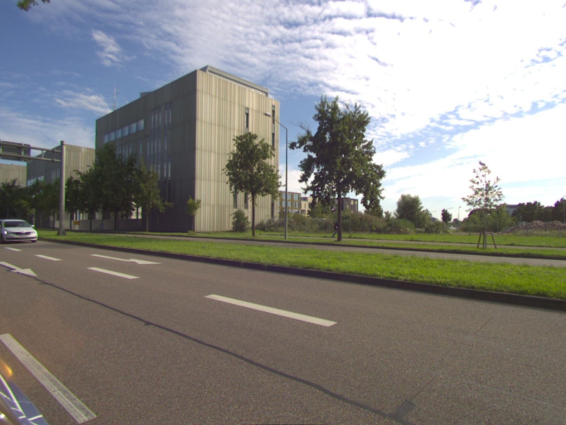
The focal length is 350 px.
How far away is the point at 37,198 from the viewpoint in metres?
74.6

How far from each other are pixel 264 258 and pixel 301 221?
55.4 metres

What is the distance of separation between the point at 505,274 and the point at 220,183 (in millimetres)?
49747

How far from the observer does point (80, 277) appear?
9.32 metres

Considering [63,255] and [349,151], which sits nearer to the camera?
[63,255]

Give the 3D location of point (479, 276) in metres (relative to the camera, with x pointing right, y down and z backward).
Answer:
(4.13, 1.29, -7.37)

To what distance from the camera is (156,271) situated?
10297 mm

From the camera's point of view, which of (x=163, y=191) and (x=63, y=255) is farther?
(x=163, y=191)

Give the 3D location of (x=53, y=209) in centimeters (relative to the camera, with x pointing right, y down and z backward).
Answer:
(-4767, -70, -7376)

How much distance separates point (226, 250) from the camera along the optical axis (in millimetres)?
14332

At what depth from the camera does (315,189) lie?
2907 cm

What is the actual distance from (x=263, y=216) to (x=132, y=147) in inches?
1091

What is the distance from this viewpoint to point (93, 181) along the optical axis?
164 ft

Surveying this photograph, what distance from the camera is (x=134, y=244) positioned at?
19.2 meters

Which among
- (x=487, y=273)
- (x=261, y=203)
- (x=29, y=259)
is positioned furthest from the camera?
(x=261, y=203)

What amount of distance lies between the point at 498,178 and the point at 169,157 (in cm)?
4817

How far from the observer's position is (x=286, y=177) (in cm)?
3050

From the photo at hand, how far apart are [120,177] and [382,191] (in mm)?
40100

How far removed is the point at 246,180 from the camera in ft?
112

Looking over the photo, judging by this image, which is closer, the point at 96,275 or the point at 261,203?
the point at 96,275

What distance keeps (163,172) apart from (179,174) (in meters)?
4.87

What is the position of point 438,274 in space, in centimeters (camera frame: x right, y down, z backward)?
(342, 132, -771)

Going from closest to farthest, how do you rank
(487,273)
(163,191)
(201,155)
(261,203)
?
(487,273), (201,155), (163,191), (261,203)
